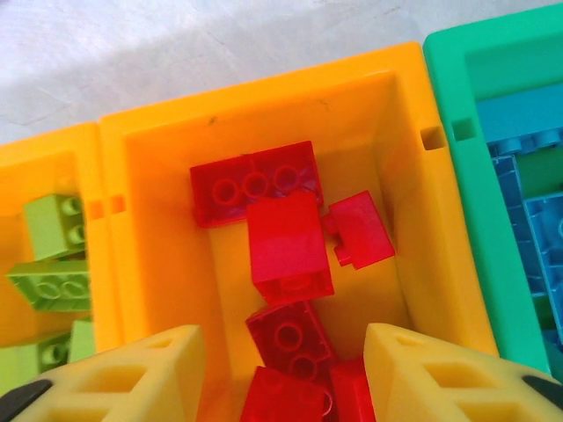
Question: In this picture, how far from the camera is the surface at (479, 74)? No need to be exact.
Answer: 13 cm

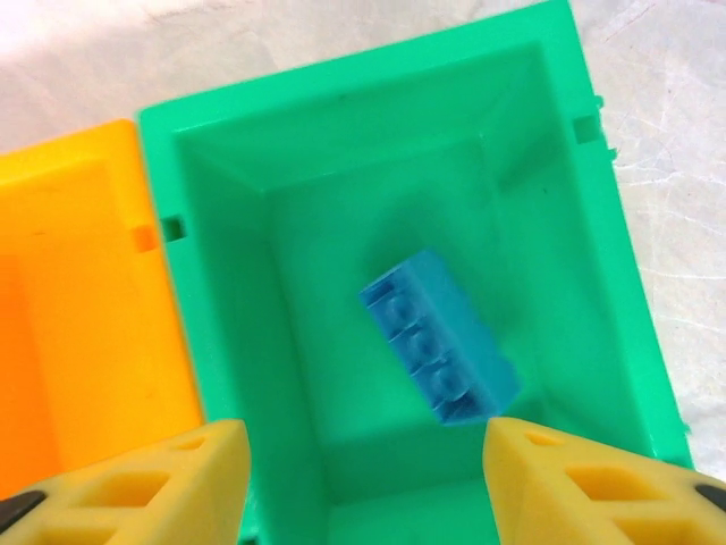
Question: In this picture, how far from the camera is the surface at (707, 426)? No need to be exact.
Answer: 18 cm

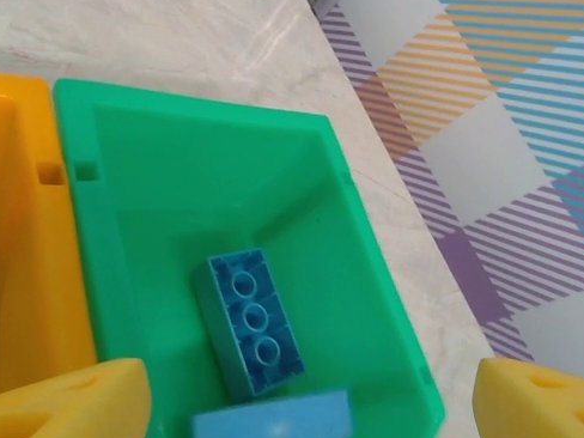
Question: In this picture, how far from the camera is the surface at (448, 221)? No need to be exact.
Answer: 44 cm

